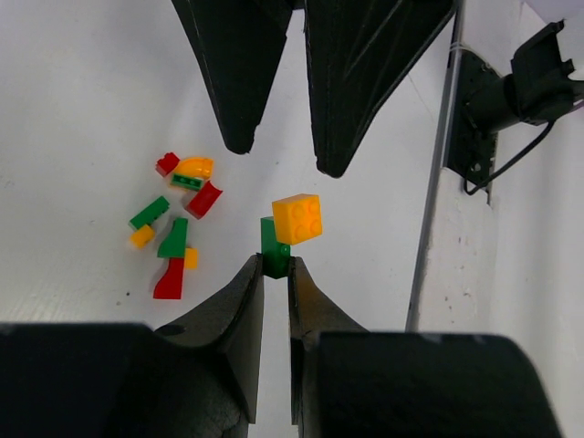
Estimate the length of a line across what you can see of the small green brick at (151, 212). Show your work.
Physical span ~ 3.2 cm
Endpoints: (133, 227), (167, 201)
Span in the image = sqrt((167 - 133)**2 + (227 - 201)**2) = 43 px
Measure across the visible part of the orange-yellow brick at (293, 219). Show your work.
Physical span ~ 1.8 cm
Endpoints: (275, 222), (320, 216)
Span in the image = sqrt((320 - 275)**2 + (222 - 216)**2) = 45 px
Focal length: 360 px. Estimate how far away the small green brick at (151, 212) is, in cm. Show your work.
Distance = focal length * physical span / span in the image = 360 * 3.2 / 43 = 26.8 cm
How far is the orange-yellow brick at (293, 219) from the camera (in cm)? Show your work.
Distance = focal length * physical span / span in the image = 360 * 1.8 / 45 = 14.4 cm
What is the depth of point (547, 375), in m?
0.502
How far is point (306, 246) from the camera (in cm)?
34.8
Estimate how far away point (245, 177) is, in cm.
33.1
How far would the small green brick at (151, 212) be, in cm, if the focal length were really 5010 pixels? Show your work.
Distance = focal length * physical span / span in the image = 5010 * 3.2 / 43 = 372.8 cm
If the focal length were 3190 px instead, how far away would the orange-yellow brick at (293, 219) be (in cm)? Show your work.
Distance = focal length * physical span / span in the image = 3190 * 1.8 / 45 = 127.6 cm
